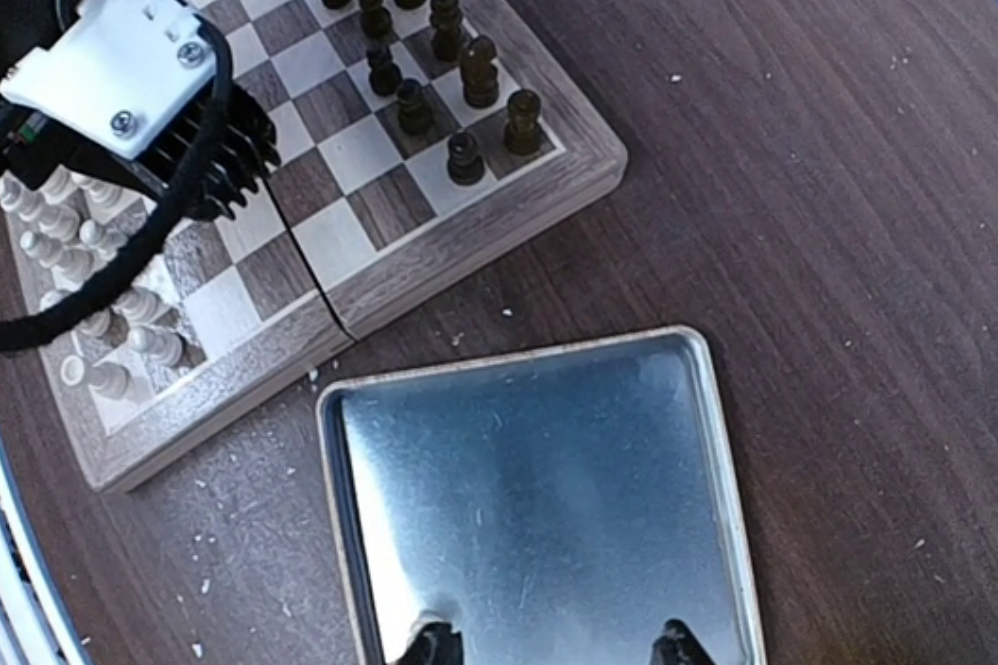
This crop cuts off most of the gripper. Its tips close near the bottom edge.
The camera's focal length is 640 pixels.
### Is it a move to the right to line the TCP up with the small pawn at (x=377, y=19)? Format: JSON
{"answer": false}

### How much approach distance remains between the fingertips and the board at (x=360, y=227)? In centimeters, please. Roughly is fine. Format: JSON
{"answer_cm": 19}

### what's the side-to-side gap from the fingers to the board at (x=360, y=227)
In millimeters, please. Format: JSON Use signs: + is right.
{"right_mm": -80}

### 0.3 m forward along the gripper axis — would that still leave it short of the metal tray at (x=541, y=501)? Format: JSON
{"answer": false}

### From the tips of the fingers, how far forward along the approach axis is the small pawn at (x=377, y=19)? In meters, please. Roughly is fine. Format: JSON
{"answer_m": 0.25}

